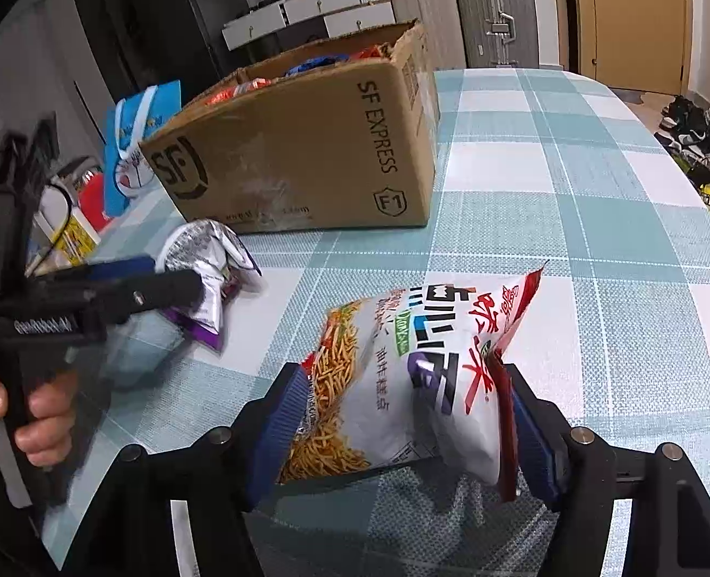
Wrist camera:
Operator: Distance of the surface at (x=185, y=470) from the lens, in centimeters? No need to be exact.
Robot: roughly 7 cm
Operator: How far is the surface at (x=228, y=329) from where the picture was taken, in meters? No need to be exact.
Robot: roughly 0.19 m
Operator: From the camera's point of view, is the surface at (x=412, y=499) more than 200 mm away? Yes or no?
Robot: no
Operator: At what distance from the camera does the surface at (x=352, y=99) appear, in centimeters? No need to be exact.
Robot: roughly 14 cm
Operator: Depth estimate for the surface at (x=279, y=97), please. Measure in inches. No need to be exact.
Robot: roughly 6 in
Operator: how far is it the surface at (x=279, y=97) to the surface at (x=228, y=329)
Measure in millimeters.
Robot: roughly 135 mm
